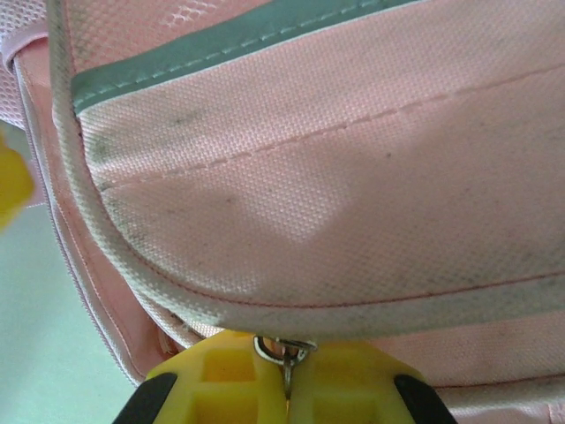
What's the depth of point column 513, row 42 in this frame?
Approx. 6.9 centimeters
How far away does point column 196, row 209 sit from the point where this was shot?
Approx. 7.5 centimeters
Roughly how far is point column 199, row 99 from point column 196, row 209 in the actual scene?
Approx. 2.5 centimeters
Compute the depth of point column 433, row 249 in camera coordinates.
Approx. 6.7 centimeters
